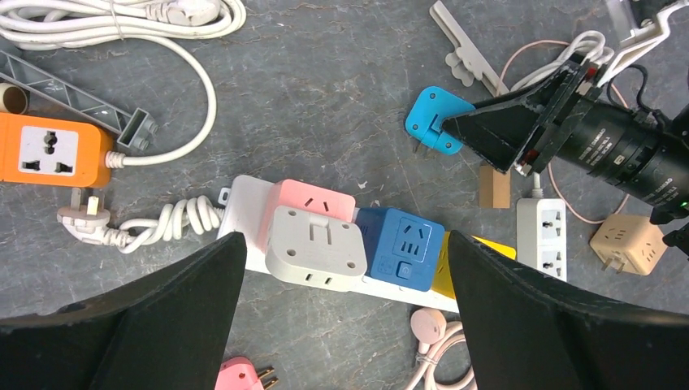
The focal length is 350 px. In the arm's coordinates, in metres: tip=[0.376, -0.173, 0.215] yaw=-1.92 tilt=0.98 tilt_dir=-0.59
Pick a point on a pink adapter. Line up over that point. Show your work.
Pink adapter: at (292, 194)
Going straight down, the gripper lands at: (303, 231)
Offset right in the picture ≈ -0.001 m
Offset up in the picture ≈ 0.026 m
Picture right, in the arm's axes = (cos(yaw), sin(yaw)) = (cos(-1.92), sin(-1.92)) = (-0.342, -0.940)
Picture up, in the arm's axes = (-sin(yaw), cos(yaw)) = (0.940, -0.342)
Move = offset right * picture right + offset up * picture up = -0.001 * (-0.342, -0.940) + 0.026 * (0.940, -0.342) = (0.025, -0.008) m
Target = tip + move = (0.376, -0.173) + (0.025, -0.008) = (0.401, -0.181) m
Distance to move = sqrt(0.025^2 + (-0.008)^2) = 0.026 m
Lined up already (within 0.02 m)? 0.026 >= 0.02, so no
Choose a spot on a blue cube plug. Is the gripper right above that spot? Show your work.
Blue cube plug: at (403, 237)
Going straight down, the gripper lands at: (303, 231)
Offset right in the picture ≈ 0.089 m
Offset up in the picture ≈ -0.008 m
Picture right, in the arm's axes = (cos(yaw), sin(yaw)) = (cos(-1.92), sin(-1.92)) = (-0.342, -0.940)
Picture up, in the arm's axes = (-sin(yaw), cos(yaw)) = (0.940, -0.342)
Move = offset right * picture right + offset up * picture up = 0.089 * (-0.342, -0.940) + (-0.008) * (0.940, -0.342) = (-0.038, -0.081) m
Target = tip + move = (0.376, -0.173) + (-0.038, -0.081) = (0.338, -0.254) m
Distance to move = sqrt((-0.038)^2 + (-0.081)^2) = 0.089 m
Lined up (within 0.02 m)? 0.089 >= 0.02, so no
